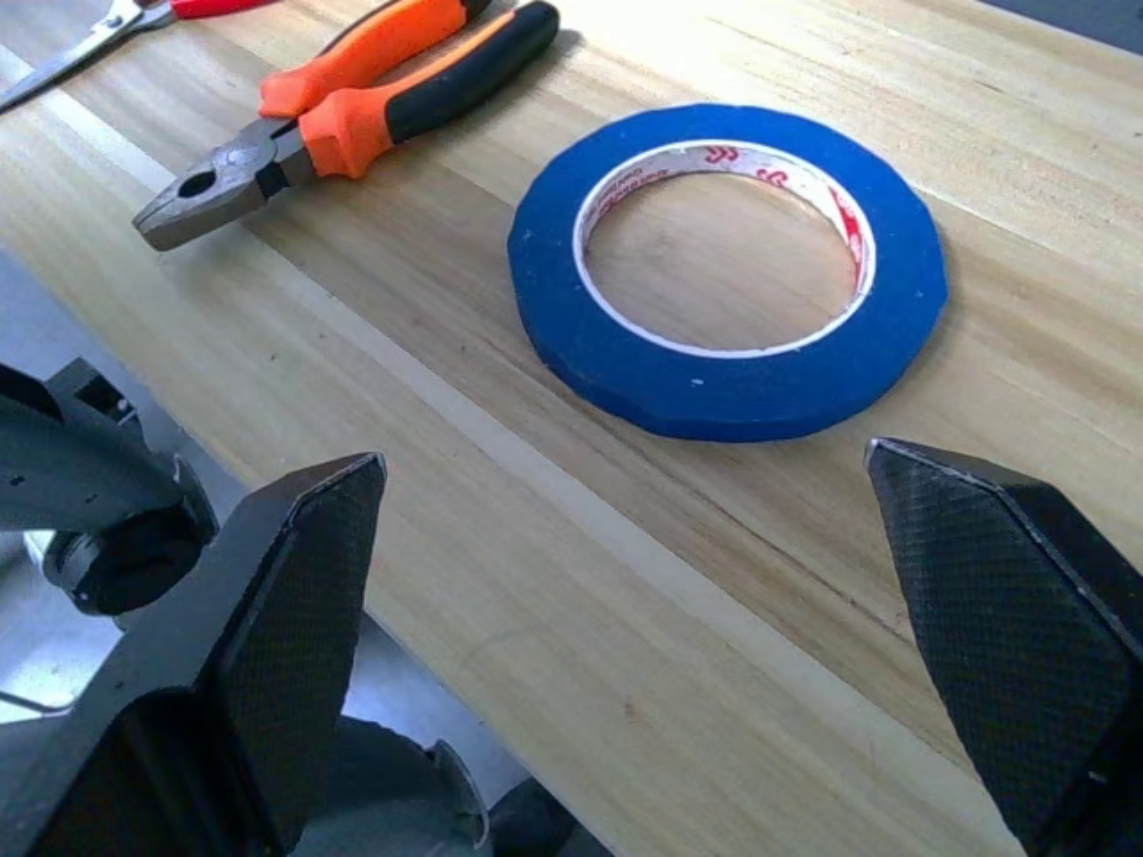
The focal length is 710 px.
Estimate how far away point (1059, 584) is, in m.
0.065
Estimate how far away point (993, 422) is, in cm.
17.8
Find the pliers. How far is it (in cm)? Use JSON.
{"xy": [324, 125], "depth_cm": 22.1}
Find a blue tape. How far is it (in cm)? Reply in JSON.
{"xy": [795, 388], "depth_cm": 17.5}
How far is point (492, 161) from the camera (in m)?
0.238
